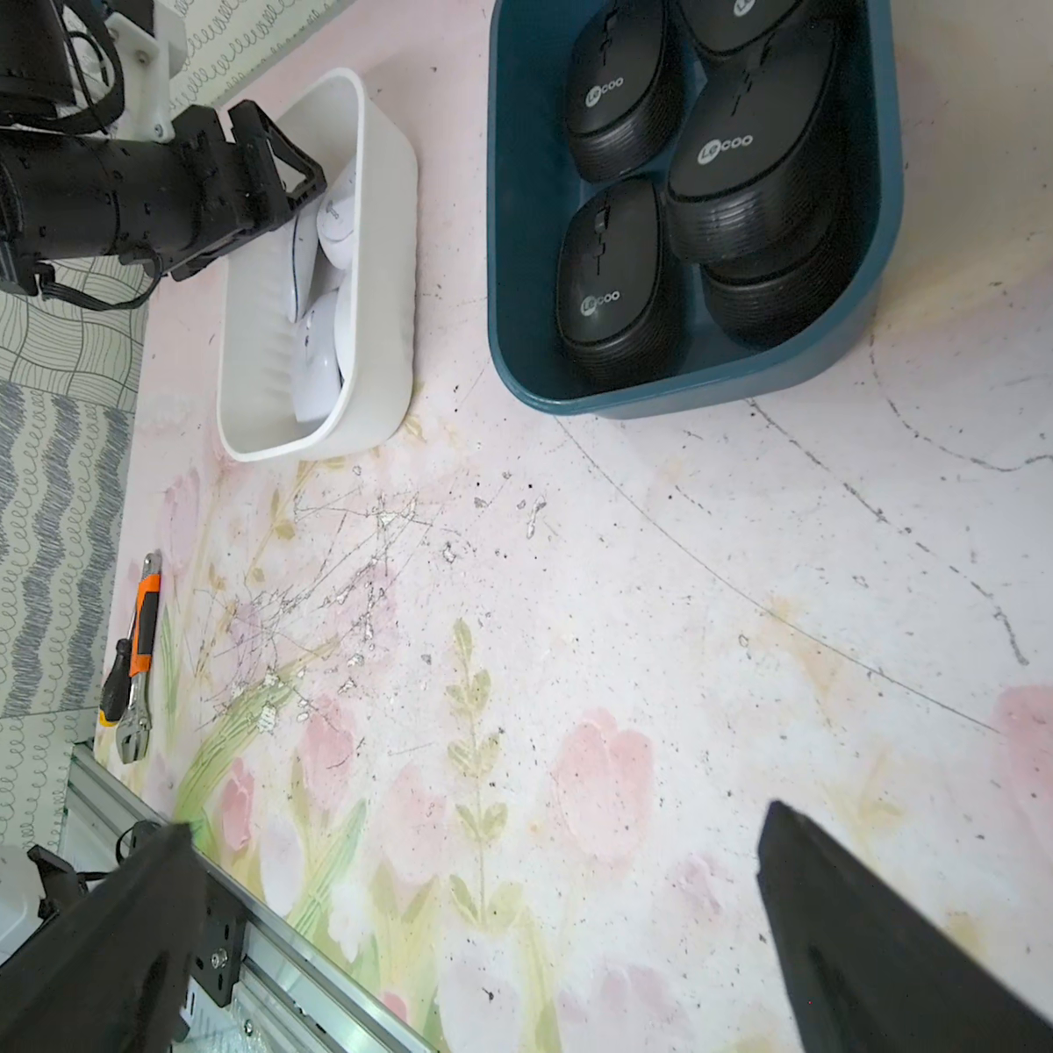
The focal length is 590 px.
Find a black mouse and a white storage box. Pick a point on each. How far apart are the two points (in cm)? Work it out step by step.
Black mouse: at (627, 63), depth ~ 29.1 cm
White storage box: at (335, 122), depth ~ 42.6 cm
Difference in the image plane ~ 18.5 cm
Depth difference = 42.6 - 29.1 = 13.5 cm
Distance = sqrt(difference in the image plane**2 + depth difference**2) = sqrt(18.5**2 + 13.5**2) = 22.9 cm
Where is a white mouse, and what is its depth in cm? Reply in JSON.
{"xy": [318, 385], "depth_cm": 44.5}
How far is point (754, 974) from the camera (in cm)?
24.3
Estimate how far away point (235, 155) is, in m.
0.357
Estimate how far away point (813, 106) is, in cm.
21.0
